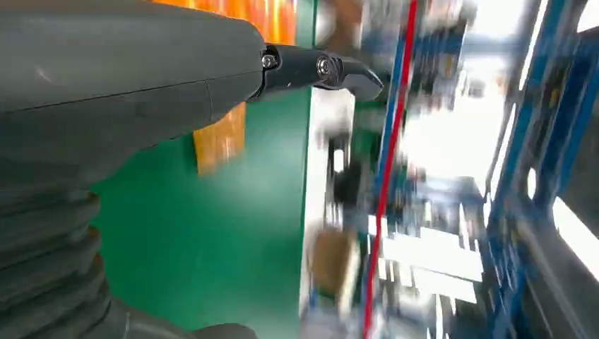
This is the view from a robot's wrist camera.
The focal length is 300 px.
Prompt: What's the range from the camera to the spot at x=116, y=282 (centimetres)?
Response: 35

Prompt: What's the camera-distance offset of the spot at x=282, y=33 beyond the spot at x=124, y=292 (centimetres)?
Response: 8

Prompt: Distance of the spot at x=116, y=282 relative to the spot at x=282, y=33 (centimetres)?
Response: 39

